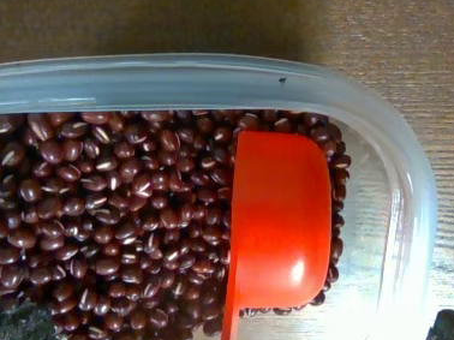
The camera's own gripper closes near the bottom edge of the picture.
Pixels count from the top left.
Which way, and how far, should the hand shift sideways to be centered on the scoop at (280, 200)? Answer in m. right 0.010 m
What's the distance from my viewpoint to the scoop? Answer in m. 0.110 m
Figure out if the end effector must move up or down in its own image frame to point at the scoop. up
